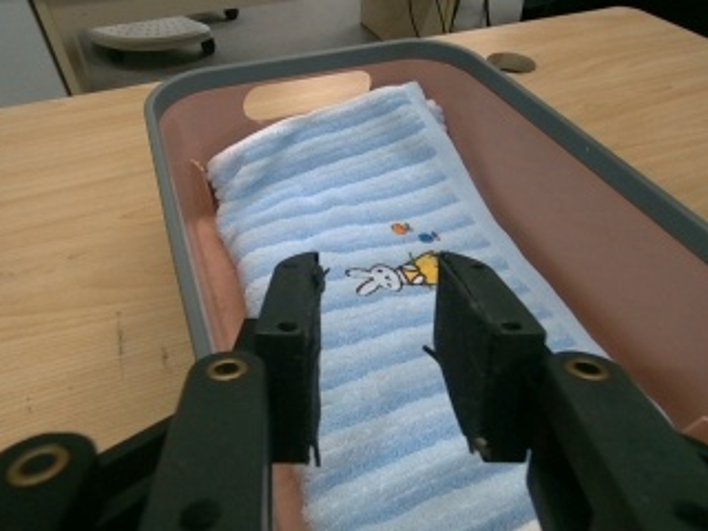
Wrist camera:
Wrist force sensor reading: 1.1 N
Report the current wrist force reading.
1.1 N

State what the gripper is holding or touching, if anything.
The gripper's jaws are open and it doesn't appear to be holding anything.

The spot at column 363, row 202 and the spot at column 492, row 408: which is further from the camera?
The spot at column 363, row 202

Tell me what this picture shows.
A black two-jawed gripper is over a pink bin with a grey rim, which holds a folded blue and white striped towel embroidered with a white rabbit.

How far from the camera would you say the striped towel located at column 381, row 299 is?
Approximately 23.6 cm

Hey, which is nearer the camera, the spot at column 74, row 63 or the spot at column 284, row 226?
The spot at column 284, row 226

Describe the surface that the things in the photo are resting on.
They are on a light wood-grain tabletop.

